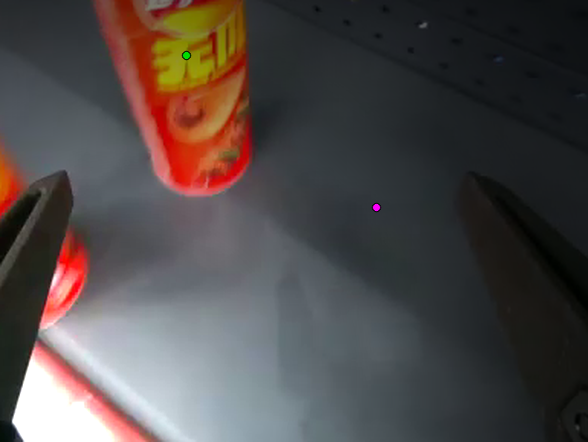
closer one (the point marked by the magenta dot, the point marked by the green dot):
point marked by the green dot
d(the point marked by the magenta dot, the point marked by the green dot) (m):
0.166
